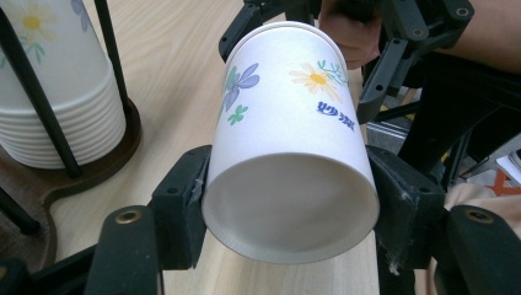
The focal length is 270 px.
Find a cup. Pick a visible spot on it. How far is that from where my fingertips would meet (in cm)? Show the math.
Where the fingertips would meet: at (283, 165), depth ~ 11.4 cm
Cup: at (293, 141), depth ~ 6.6 cm
Ahead = object depth - fingertip depth = 6.6 - 11.4 = -4.8 cm
Right of the fingertips ~ -0.2 cm
Down from the fingertips ~ -0.9 cm
Straight-line distance = sqrt(ahead**2 + right**2 + down**2) = sqrt((-4.8)**2 + (-0.2)**2 + (-0.9)**2) = 4.9 cm
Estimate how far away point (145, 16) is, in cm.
33.3
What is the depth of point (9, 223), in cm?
14.6
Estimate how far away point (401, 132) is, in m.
1.45
